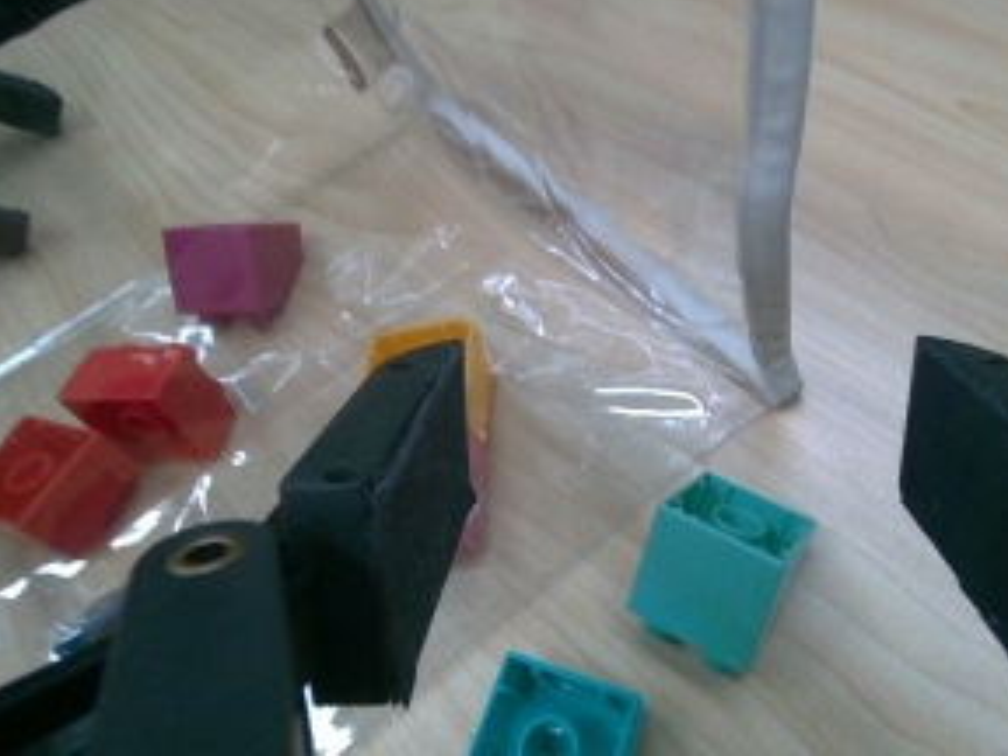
Q1. To pick up the teal block at (x=729, y=540), how wide is it across?
A1. 1.2 in

Q2. Report the depth value at the teal block at (x=729, y=540).
A2. 6.6 in

